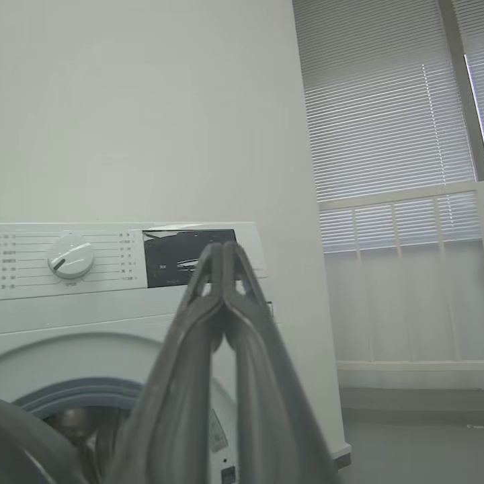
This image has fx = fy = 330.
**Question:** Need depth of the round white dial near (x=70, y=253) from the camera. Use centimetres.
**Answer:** Looks like 43 centimetres.

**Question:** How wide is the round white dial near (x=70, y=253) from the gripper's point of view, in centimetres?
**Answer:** Something like 6 centimetres.

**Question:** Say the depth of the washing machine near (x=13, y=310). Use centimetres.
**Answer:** The washing machine near (x=13, y=310) sits about 40 centimetres away.

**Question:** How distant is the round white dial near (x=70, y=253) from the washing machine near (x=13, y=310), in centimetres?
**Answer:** Best guess: 9 centimetres.

